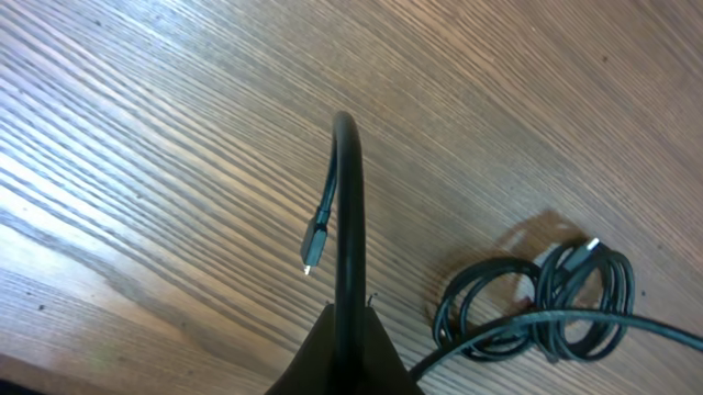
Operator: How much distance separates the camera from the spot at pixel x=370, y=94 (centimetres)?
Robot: approx. 22.9 cm
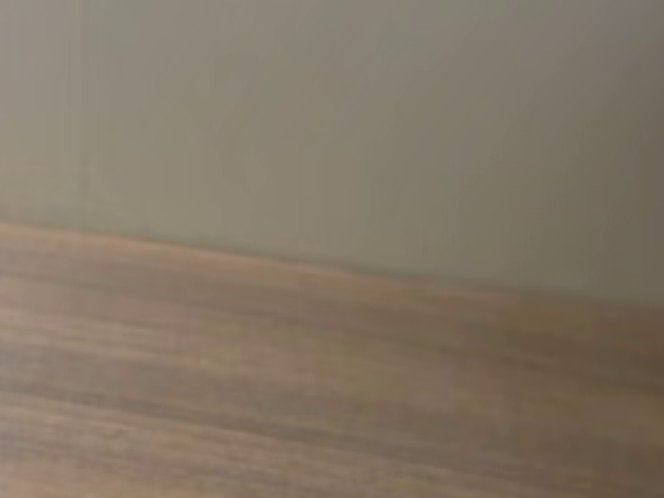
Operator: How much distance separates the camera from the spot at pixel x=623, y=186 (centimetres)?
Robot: approx. 61.1 cm
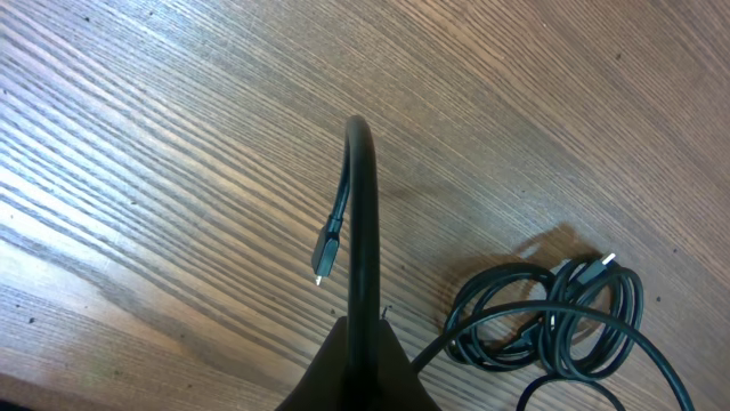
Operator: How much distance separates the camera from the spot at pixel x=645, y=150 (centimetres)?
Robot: approx. 27.1 cm
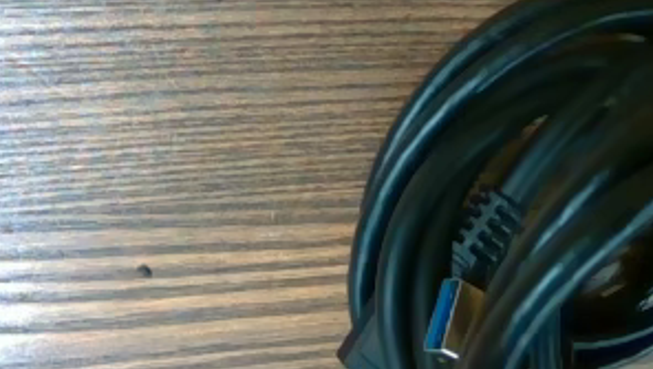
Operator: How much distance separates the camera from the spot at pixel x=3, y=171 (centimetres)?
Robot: approx. 15.0 cm
